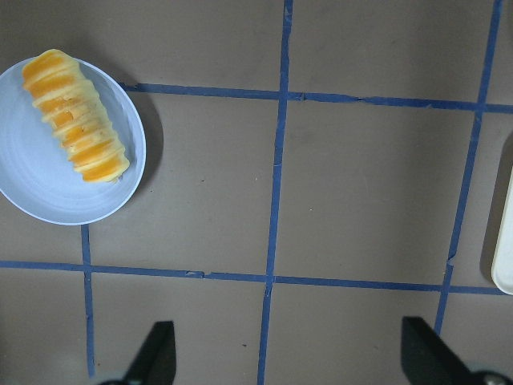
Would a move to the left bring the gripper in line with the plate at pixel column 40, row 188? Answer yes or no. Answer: Yes
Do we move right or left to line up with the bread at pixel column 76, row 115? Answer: Left
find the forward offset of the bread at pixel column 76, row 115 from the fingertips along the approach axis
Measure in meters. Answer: ~0.255 m
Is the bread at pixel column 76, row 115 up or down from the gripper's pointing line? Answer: Up
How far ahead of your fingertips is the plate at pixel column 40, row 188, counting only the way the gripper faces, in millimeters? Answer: ~314 mm
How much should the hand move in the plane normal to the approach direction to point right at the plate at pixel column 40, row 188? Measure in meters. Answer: 0.289 m to the left, 0.035 m up
